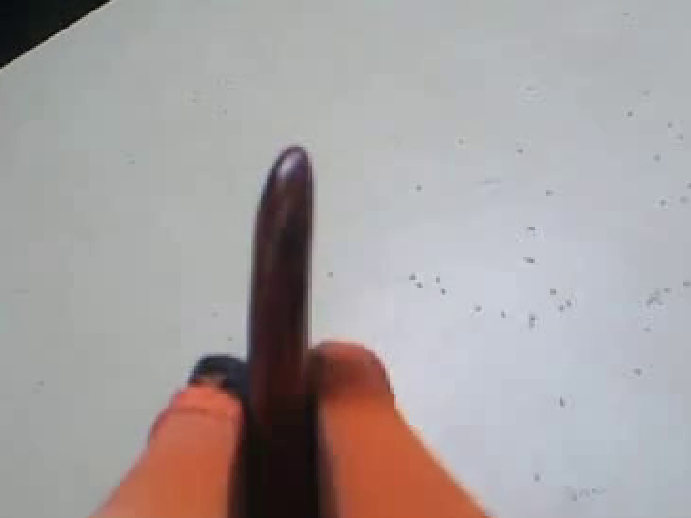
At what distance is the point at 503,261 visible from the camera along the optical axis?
1.104ft

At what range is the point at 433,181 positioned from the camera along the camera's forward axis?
1.217ft

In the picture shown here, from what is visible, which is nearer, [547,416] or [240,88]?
[547,416]

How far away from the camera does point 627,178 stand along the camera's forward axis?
344mm

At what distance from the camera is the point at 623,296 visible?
0.314 meters

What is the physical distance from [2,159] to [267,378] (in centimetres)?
41.3

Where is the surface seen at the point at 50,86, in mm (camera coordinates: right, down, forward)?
(-164, -95, 505)

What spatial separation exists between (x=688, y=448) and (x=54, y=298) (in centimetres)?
25.1

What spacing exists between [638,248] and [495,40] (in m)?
0.131

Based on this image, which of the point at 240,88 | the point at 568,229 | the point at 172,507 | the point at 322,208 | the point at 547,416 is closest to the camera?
the point at 172,507

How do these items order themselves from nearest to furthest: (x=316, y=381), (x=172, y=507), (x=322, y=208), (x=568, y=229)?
1. (x=172, y=507)
2. (x=316, y=381)
3. (x=568, y=229)
4. (x=322, y=208)

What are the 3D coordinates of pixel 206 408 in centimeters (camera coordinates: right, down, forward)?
(-1.5, 1.6, 10.1)

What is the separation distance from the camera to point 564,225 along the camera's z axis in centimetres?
33.8

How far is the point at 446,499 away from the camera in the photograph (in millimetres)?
86

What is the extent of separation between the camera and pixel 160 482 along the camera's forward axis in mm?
87

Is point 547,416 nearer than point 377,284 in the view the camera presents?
Yes

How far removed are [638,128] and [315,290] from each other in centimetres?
13.4

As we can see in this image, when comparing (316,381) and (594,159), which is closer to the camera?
(316,381)

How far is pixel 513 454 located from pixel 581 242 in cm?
8.2

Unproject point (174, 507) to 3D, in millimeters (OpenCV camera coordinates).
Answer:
(-15, 21, 83)

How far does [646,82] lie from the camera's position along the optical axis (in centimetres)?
36.9

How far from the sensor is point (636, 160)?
347 mm

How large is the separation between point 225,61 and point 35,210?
0.394ft
